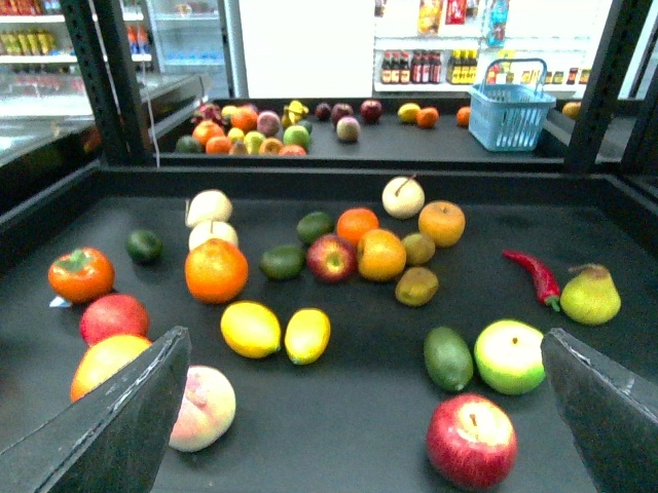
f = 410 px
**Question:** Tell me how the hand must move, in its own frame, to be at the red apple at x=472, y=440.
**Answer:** 0.119 m right; 0.259 m down; 0.155 m forward

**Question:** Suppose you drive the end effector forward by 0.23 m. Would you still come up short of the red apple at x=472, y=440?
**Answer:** no

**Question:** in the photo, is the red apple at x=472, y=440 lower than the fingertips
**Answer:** yes

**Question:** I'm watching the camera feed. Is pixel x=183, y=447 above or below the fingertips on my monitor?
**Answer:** below

